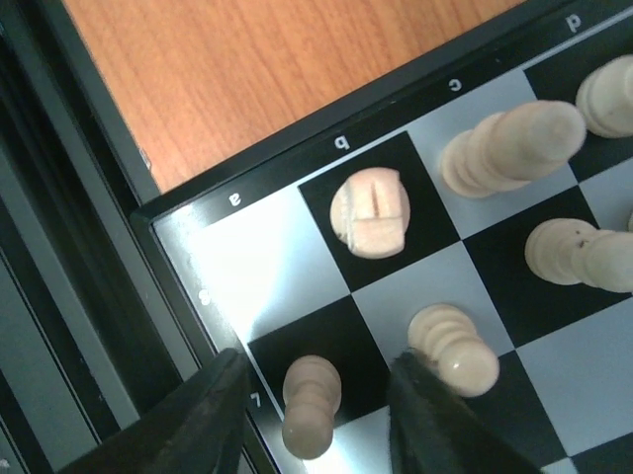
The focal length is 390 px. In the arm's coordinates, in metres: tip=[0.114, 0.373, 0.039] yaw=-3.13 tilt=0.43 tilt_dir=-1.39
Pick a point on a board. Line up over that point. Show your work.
Board: at (255, 272)
Where the gripper would land: (321, 373)
Gap right in the picture ≈ -0.019 m
Gap up in the picture ≈ 0.023 m
Picture right, in the arm's axes = (cos(yaw), sin(yaw)) = (cos(-3.13), sin(-3.13)) = (-1.000, -0.012)
Picture up, in the arm's axes = (-sin(yaw), cos(yaw)) = (0.012, -1.000)
Move = gap right * picture right + gap up * picture up = -0.019 * (-1.000, -0.012) + 0.023 * (0.012, -1.000) = (0.019, -0.023) m
Target = tip + move = (0.114, 0.373) + (0.019, -0.023) = (0.133, 0.350) m
Distance to move = sqrt(0.019^2 + (-0.023)^2) = 0.030 m
Lined up before moving (within 0.02 m)? 0.030 >= 0.02, so no
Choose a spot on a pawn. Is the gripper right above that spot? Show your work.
Pawn: at (442, 333)
Where the gripper would land: (321, 373)
Gap right in the picture ≈ 0.027 m
Gap up in the picture ≈ 0.013 m
Picture right, in the arm's axes = (cos(yaw), sin(yaw)) = (cos(-3.13), sin(-3.13)) = (-1.000, -0.012)
Picture up, in the arm's axes = (-sin(yaw), cos(yaw)) = (0.012, -1.000)
Move = gap right * picture right + gap up * picture up = 0.027 * (-1.000, -0.012) + 0.013 * (0.012, -1.000) = (-0.027, -0.013) m
Target = tip + move = (0.114, 0.373) + (-0.027, -0.013) = (0.087, 0.360) m
Distance to move = sqrt((-0.027)^2 + (-0.013)^2) = 0.030 m
Lined up (within 0.02 m)? 0.030 >= 0.02, so no
